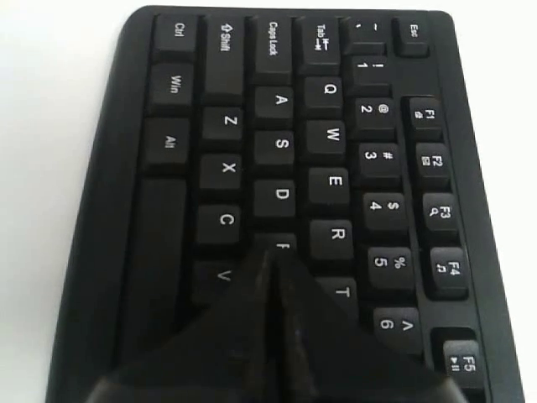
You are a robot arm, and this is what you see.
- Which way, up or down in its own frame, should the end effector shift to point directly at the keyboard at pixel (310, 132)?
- up
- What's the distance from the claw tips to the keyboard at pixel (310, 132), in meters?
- approx. 0.063 meters
